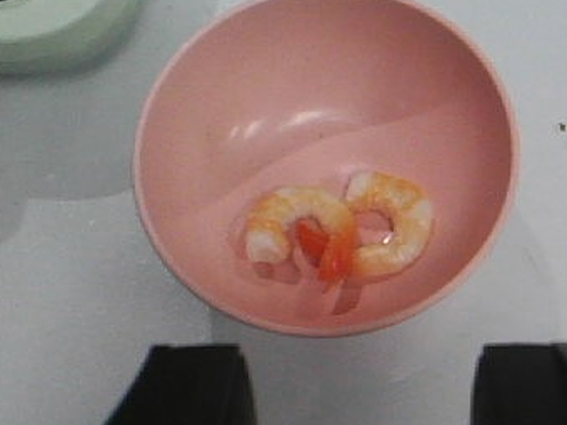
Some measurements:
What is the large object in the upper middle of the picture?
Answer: A pink bowl
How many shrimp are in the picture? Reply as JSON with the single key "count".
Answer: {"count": 2}
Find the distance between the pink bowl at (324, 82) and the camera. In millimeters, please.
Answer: 336
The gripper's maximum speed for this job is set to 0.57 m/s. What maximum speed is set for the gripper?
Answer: The gripper's maximum speed is set to 0.57 m/s.
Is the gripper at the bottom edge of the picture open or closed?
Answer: Open
